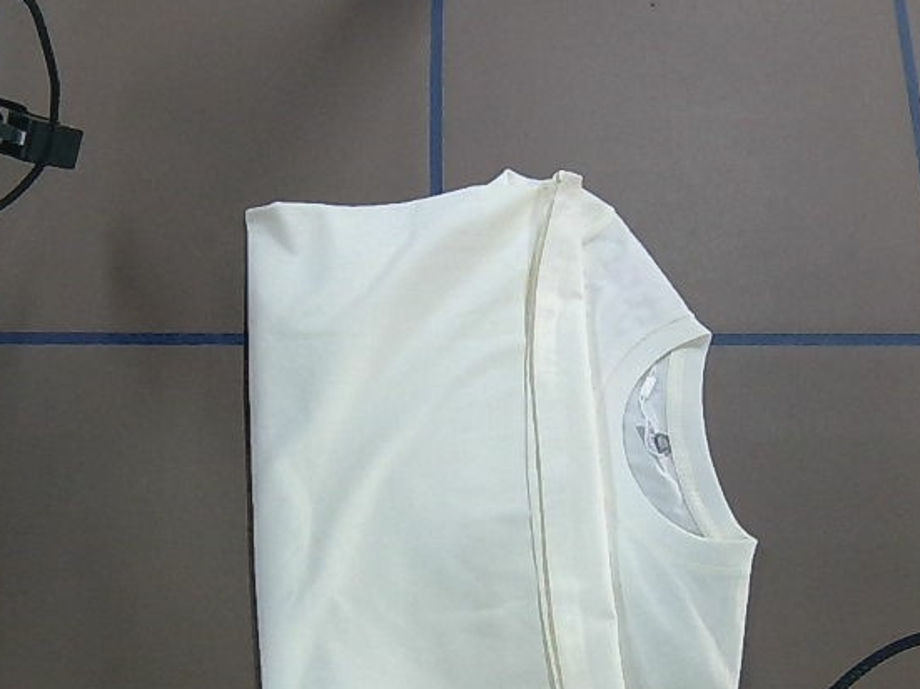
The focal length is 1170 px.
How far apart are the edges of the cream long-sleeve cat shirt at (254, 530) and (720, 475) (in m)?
0.340
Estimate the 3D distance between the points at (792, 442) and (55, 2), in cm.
72.6
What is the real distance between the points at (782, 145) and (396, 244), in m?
0.338
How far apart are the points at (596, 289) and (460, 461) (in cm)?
18.0
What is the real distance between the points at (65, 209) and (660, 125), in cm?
49.1
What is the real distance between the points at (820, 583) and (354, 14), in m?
0.619
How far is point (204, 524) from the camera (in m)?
0.849
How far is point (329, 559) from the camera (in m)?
0.818
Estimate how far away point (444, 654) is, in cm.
80.0
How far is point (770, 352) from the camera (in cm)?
89.7
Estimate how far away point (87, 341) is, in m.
0.895
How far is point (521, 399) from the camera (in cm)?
87.7
